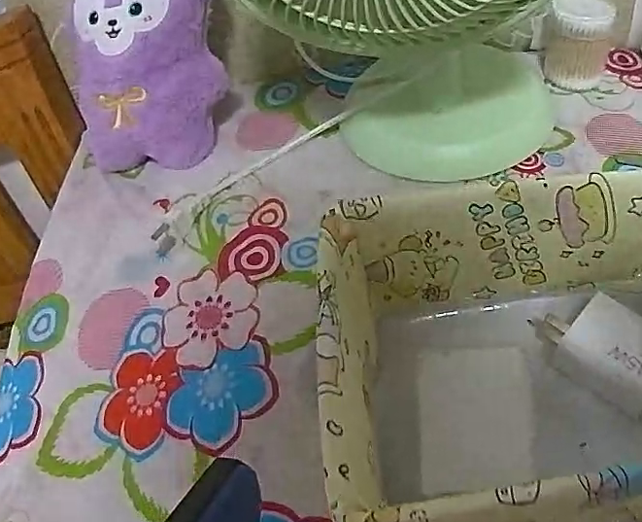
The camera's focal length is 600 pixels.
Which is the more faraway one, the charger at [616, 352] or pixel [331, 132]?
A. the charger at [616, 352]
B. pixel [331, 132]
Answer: B. pixel [331, 132]
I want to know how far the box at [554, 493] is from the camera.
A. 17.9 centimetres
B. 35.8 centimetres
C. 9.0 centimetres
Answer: A. 17.9 centimetres
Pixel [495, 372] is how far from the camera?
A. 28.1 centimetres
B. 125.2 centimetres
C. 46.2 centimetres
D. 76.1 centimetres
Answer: A. 28.1 centimetres
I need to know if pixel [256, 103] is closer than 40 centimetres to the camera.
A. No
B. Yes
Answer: A. No
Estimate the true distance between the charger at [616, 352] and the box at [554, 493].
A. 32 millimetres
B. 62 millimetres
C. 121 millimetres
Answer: C. 121 millimetres
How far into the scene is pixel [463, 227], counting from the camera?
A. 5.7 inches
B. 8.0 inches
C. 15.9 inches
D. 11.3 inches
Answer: D. 11.3 inches
